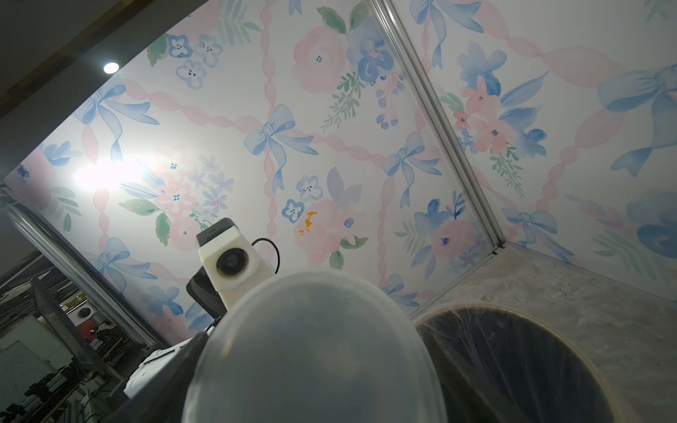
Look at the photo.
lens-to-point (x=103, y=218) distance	60.0 cm
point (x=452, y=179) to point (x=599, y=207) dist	31.7 cm
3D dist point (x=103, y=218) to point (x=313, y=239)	53.8 cm
